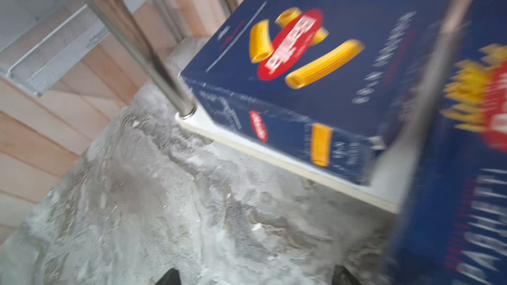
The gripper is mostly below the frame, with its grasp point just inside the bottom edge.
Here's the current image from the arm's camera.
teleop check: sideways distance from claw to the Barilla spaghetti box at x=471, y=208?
Just about 0.120m to the right.
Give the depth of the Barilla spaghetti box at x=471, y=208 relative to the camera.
Estimated at 0.105m.
